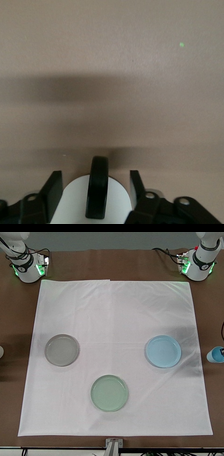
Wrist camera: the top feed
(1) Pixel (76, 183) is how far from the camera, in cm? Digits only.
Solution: 21.1
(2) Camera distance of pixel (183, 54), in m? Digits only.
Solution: 0.194
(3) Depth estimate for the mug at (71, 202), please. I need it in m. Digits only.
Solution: 0.186
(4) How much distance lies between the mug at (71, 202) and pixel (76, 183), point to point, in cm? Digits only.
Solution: 2.7
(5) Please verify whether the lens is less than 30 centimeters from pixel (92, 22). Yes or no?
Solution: yes
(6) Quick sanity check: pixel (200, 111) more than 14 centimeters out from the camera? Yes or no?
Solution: yes
